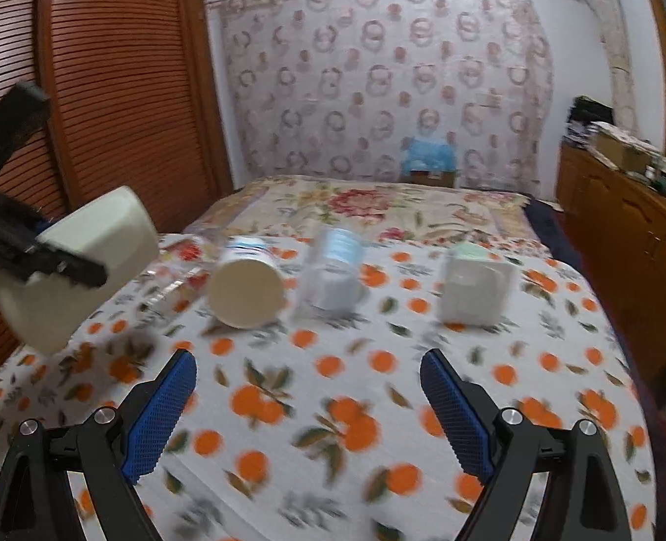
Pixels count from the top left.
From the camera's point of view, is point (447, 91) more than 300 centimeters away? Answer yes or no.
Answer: no
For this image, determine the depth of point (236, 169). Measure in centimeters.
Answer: about 224.1 centimeters
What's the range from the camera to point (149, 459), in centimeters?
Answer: about 6.3 centimeters
